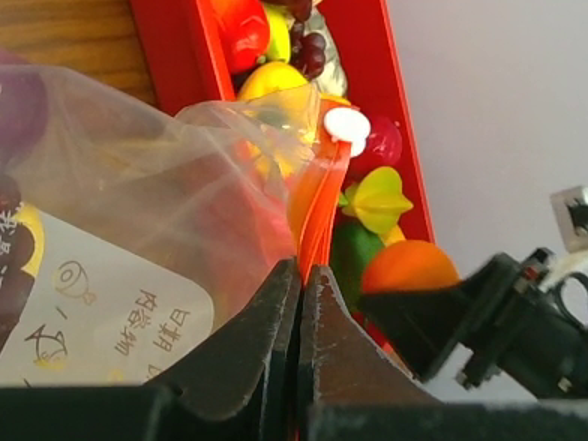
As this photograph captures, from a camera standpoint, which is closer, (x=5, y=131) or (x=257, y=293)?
(x=257, y=293)

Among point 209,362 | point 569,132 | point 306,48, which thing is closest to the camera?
point 209,362

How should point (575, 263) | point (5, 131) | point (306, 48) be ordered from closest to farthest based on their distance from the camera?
point (5, 131) → point (575, 263) → point (306, 48)

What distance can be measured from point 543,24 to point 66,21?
47.0 centimetres

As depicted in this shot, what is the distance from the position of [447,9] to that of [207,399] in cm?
64.3

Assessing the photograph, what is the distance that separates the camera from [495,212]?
2.279 ft

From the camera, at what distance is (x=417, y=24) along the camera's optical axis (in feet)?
2.146

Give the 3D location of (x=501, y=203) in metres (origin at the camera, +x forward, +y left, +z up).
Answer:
(0.687, -0.250, 0.021)

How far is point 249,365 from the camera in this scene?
0.084 meters

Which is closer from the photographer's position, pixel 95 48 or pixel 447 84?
pixel 95 48

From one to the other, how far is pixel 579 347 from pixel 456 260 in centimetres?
38.7

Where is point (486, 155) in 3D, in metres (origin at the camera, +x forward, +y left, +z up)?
(0.674, -0.228, 0.077)

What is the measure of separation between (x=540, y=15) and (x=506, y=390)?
0.446 m

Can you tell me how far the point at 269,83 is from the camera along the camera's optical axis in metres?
0.380

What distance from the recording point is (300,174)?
0.538ft

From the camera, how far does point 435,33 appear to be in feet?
2.123

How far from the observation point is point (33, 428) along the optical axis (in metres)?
0.033

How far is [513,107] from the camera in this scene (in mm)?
636

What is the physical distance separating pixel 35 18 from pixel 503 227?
0.552 meters

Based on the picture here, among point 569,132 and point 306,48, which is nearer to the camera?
point 306,48

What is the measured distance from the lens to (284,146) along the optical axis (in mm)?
176

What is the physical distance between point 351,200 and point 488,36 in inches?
10.15

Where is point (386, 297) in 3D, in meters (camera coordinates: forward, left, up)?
(0.420, -0.066, -0.055)
